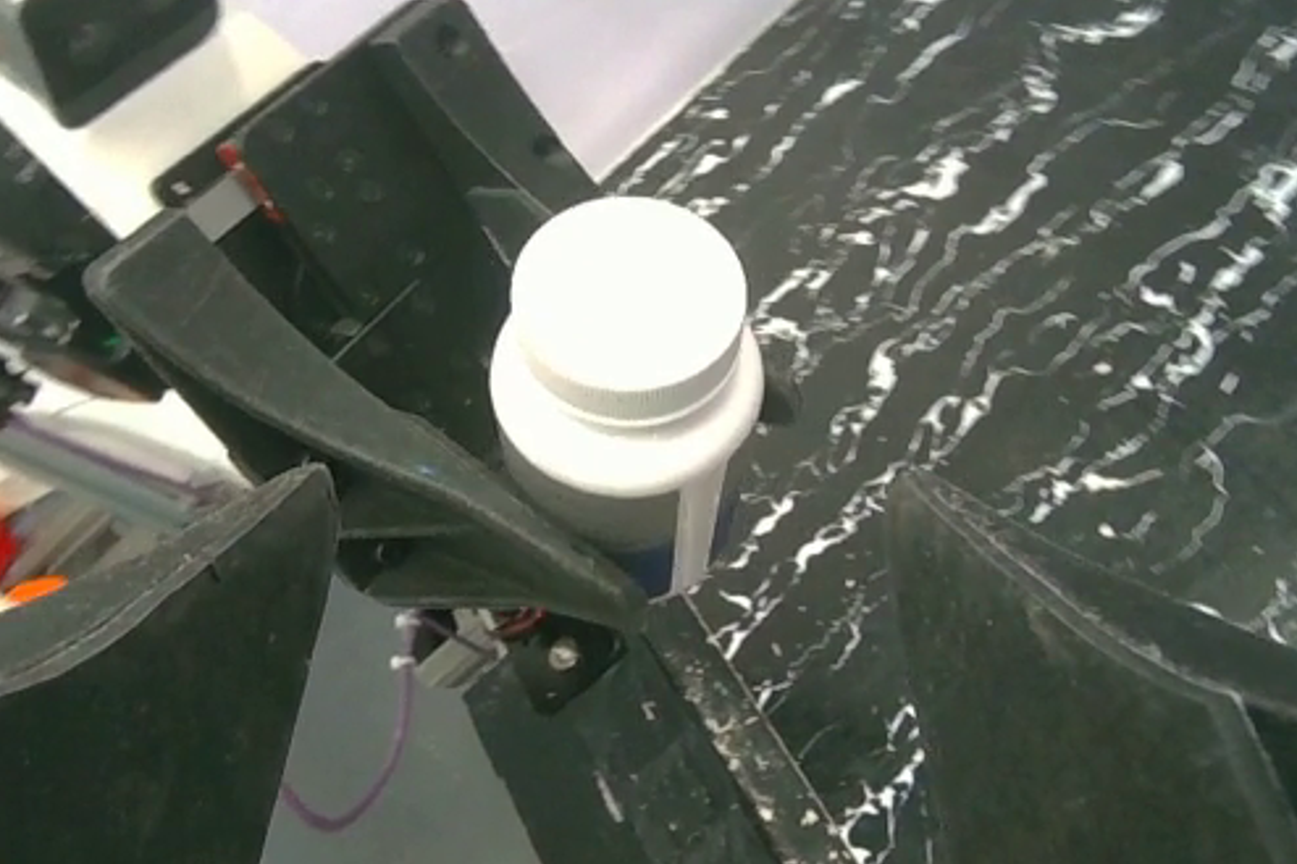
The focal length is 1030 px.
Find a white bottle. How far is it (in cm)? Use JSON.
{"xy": [628, 382], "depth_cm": 16.1}
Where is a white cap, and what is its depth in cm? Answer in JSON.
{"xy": [628, 290], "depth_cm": 16.9}
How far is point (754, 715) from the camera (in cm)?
55.9
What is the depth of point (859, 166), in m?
0.70
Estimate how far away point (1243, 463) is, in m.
0.48
